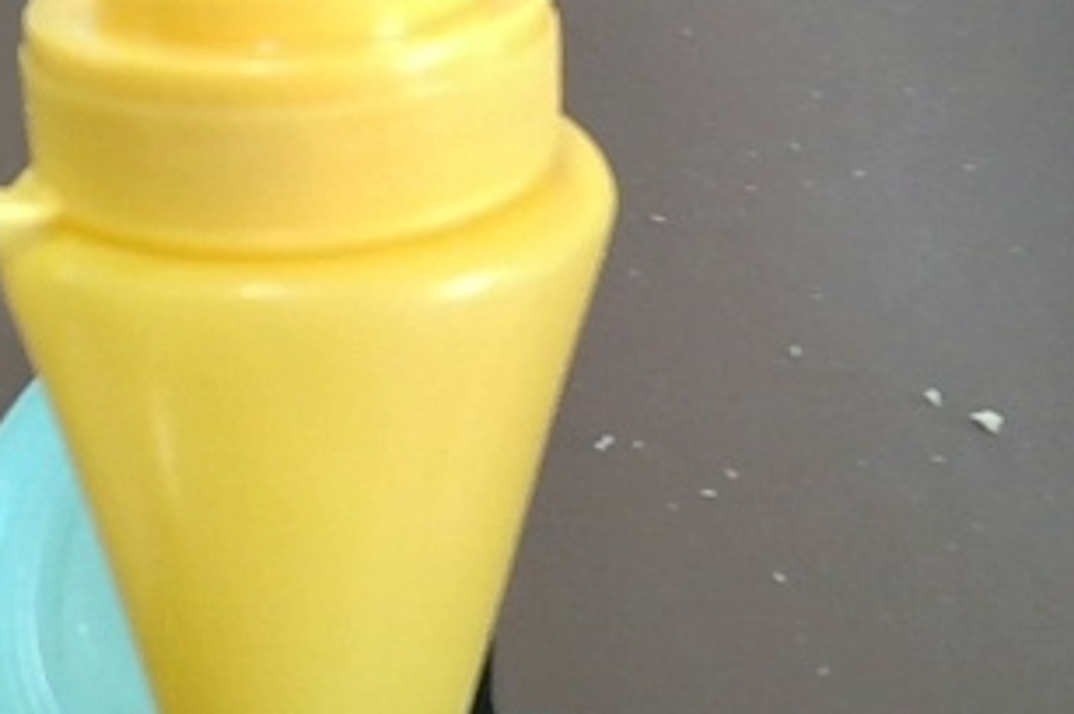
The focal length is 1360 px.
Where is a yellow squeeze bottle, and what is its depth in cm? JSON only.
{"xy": [299, 295], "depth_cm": 8.4}
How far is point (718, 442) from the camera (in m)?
0.445
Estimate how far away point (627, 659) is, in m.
0.426
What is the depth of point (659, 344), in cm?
46.6
